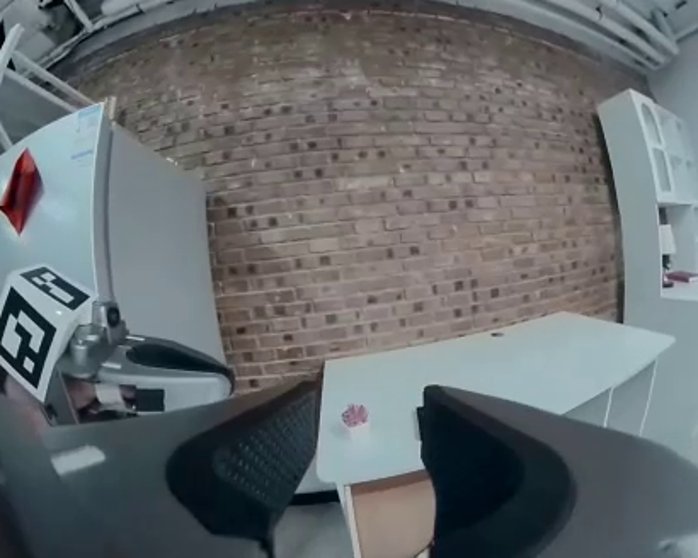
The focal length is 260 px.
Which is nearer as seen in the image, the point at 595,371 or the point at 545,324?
the point at 595,371

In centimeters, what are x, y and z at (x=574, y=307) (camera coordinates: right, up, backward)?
(119.3, -16.8, -107.3)

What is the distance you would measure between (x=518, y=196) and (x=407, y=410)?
1.048 m

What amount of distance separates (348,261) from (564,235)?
1.109m

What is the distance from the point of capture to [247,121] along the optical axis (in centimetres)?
93.2

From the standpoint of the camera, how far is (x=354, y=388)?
763 mm

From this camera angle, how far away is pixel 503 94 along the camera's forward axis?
3.166 ft

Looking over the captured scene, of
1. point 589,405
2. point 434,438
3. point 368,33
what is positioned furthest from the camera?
point 368,33

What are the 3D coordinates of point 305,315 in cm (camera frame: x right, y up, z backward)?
(-17.2, -14.5, -101.0)

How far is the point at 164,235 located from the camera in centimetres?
62.6

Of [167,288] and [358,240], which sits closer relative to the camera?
[167,288]

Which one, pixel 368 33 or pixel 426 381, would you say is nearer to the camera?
pixel 426 381

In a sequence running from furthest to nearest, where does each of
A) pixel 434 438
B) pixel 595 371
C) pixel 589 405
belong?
pixel 589 405 → pixel 595 371 → pixel 434 438

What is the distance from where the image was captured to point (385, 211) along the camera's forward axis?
3.249 ft

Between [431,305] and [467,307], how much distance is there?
0.169 metres

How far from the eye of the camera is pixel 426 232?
1.005 metres

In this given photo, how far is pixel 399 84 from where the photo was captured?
944 millimetres

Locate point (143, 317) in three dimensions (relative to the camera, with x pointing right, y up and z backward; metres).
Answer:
(-0.476, -0.093, -0.518)

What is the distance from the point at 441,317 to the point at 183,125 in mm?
1400

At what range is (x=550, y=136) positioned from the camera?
3.261 ft

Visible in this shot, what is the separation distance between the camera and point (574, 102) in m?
0.982

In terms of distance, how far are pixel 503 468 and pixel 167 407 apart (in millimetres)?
202

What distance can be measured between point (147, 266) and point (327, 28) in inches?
49.57
